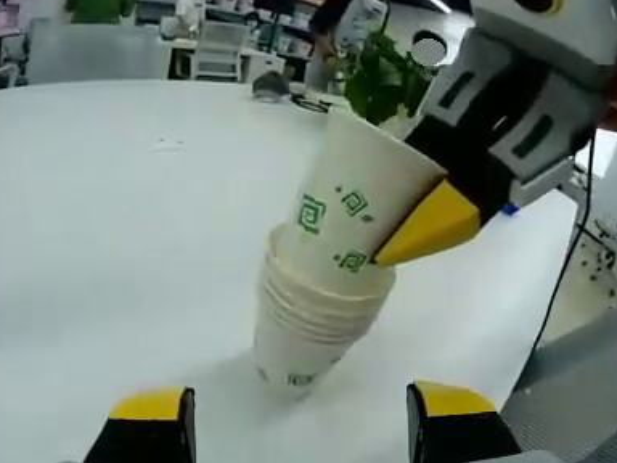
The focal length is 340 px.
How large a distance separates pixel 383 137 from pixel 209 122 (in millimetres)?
659

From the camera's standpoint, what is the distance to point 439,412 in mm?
85

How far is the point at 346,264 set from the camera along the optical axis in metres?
0.15

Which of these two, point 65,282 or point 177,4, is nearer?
point 65,282

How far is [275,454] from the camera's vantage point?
18.5cm

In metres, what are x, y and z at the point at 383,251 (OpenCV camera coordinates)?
(0.032, 0.009, 0.145)

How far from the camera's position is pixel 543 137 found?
11.5 centimetres

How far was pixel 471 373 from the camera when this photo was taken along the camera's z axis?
288 mm

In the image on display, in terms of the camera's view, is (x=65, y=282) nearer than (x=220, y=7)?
Yes

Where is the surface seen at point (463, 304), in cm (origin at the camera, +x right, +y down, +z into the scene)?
(19.2, 9.0, 38.4)

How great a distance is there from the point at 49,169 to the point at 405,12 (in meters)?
6.17

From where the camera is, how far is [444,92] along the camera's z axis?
0.477 ft

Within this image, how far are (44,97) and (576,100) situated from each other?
99.6 cm

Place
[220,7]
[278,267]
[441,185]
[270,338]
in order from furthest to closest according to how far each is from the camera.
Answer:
[220,7] > [270,338] > [278,267] > [441,185]

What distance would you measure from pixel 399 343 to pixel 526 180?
22.5cm

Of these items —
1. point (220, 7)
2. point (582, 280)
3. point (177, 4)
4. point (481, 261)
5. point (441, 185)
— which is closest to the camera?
point (441, 185)

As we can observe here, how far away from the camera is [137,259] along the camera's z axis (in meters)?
0.30

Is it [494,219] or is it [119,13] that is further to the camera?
[119,13]

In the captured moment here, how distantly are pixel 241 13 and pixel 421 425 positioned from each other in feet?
18.55

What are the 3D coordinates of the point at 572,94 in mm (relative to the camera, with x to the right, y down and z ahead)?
(119, -61, 108)

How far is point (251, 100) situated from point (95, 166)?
67.6cm

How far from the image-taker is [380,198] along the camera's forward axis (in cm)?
13.8

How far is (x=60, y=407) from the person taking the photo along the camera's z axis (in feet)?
0.51
